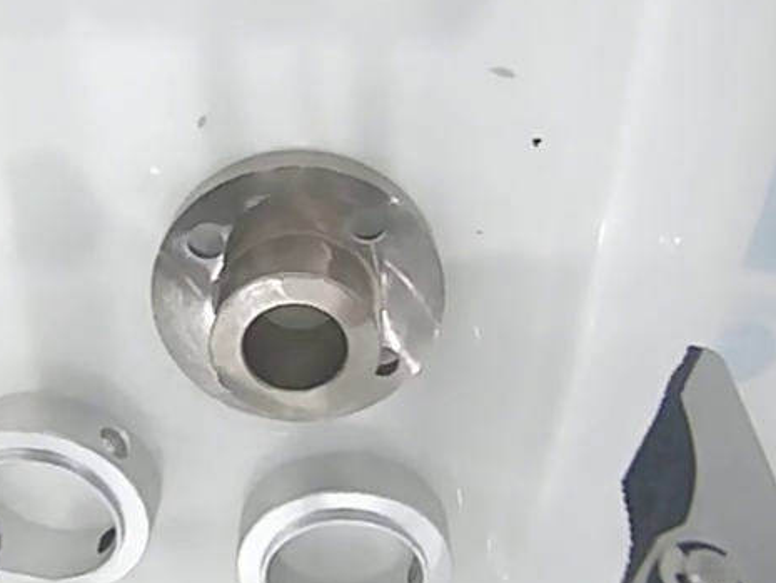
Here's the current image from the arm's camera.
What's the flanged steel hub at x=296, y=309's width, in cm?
Best guess: 5.2cm.
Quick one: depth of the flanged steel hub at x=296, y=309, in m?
The camera is 0.139m from the flanged steel hub at x=296, y=309.
